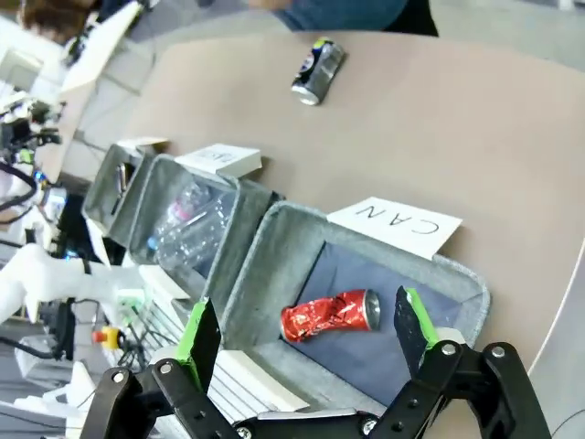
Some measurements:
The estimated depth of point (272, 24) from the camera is 80.6 in.
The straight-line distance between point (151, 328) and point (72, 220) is 46.9 in.
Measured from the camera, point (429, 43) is 17.7 in away.
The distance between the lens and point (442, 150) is 16.2 in.
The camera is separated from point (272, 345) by 18.3 in.
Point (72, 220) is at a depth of 64.4 in.
